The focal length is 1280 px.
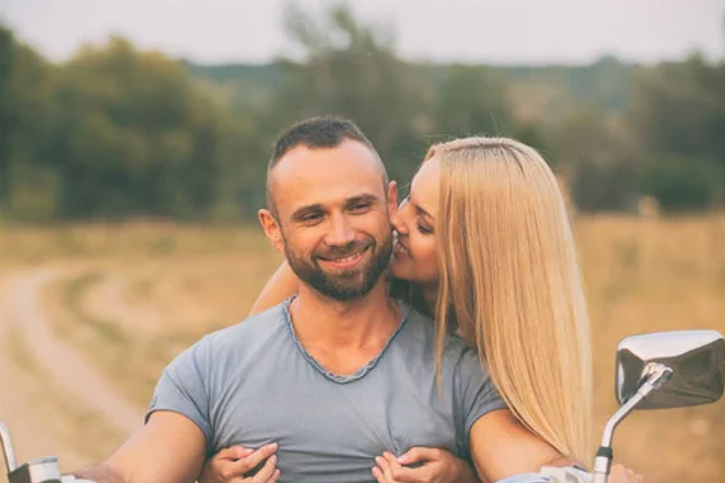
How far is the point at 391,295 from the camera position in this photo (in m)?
3.42

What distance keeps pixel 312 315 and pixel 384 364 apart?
0.75 feet

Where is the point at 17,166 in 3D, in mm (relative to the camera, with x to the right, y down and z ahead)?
(-6897, -1503, 25528)

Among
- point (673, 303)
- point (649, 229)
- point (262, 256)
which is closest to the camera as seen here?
point (673, 303)

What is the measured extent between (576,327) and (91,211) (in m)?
25.0

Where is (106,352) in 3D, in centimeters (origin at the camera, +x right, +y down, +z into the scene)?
(-335, 146, 1667)

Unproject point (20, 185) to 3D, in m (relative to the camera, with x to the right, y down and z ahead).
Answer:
(-6.77, -1.10, 25.27)

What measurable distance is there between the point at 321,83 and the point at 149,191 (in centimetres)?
485

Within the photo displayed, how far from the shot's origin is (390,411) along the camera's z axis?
113 inches

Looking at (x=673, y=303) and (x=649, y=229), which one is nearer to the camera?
(x=673, y=303)

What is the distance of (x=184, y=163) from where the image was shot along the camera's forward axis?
29054 mm

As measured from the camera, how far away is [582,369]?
9.44 ft

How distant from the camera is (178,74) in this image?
3214 centimetres

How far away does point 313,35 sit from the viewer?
2762 centimetres

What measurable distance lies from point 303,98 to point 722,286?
10231 mm

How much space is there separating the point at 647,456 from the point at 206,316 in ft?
36.7

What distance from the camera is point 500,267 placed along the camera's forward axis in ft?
9.73

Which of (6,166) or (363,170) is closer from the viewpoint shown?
(363,170)

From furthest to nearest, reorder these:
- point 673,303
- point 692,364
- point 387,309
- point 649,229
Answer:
point 649,229 → point 673,303 → point 387,309 → point 692,364

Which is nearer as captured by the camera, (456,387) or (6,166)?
(456,387)

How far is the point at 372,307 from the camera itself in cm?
306

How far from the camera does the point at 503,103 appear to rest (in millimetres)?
16812

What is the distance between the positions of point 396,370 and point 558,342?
0.37 metres
